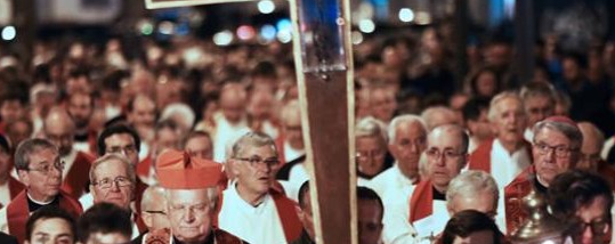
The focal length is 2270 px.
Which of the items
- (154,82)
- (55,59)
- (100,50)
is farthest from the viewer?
(100,50)

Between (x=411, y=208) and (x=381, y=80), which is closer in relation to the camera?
(x=411, y=208)

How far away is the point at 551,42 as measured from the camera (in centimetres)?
2819

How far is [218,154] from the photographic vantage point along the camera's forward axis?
16441mm

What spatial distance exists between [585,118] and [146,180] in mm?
4876

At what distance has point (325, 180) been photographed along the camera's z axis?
7865mm

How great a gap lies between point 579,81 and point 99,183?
35.5ft

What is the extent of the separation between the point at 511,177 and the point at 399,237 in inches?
93.9

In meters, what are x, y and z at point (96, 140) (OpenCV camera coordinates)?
(-1.34, 0.12, 14.34)

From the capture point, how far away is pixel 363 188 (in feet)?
30.1

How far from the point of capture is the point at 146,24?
52.8 meters

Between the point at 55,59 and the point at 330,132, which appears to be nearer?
the point at 330,132

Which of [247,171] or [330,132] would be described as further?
[247,171]

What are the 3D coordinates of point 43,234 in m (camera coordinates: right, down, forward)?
(-0.97, 0.42, 8.36)

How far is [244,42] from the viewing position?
44889 mm

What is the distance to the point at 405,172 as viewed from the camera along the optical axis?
41.3ft

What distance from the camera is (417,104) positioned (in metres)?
16.4

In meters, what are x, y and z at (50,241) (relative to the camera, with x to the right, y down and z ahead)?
(-0.95, 0.44, 8.34)

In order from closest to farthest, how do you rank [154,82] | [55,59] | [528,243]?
1. [528,243]
2. [154,82]
3. [55,59]

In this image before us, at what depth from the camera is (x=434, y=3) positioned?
4294 cm

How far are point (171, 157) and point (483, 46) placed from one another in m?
19.8

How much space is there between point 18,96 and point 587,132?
20.8ft

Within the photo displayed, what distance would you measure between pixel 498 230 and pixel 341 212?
3.25 feet
